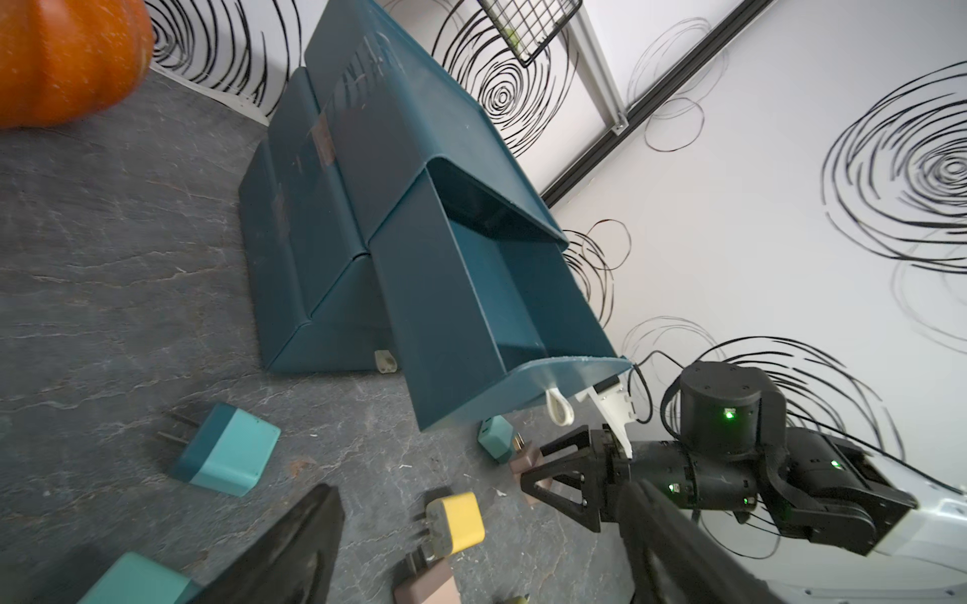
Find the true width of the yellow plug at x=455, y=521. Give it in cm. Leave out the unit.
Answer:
4.8
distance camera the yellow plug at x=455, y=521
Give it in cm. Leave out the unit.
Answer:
29.9
